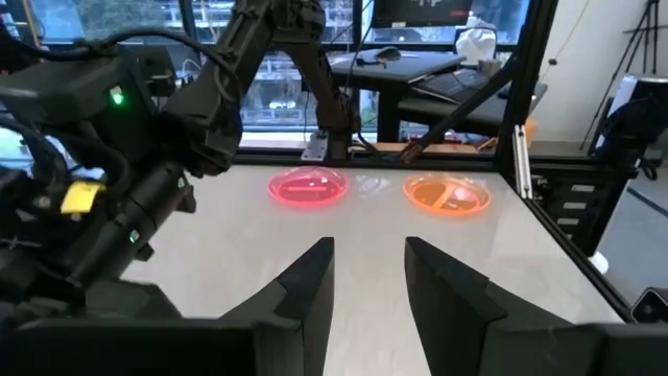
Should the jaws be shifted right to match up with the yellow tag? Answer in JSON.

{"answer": false}

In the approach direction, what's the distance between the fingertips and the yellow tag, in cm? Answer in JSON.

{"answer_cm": 7.5}

